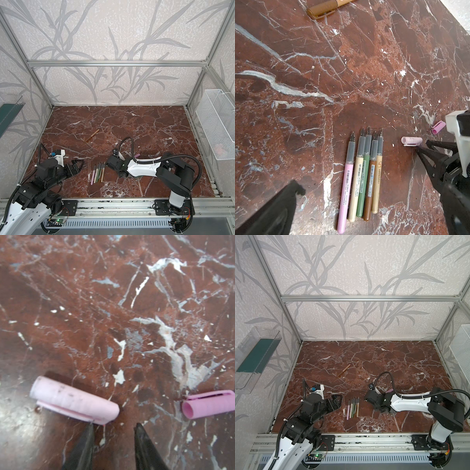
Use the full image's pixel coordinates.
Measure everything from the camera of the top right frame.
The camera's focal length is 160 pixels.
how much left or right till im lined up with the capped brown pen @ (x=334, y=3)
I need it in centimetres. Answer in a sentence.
The side offset from the fingertips to the capped brown pen @ (x=334, y=3) works out to 5.3 centimetres left.
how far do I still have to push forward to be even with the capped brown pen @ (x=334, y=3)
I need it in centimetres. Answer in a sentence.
The along-axis distance from the fingertips to the capped brown pen @ (x=334, y=3) works out to 24.9 centimetres.
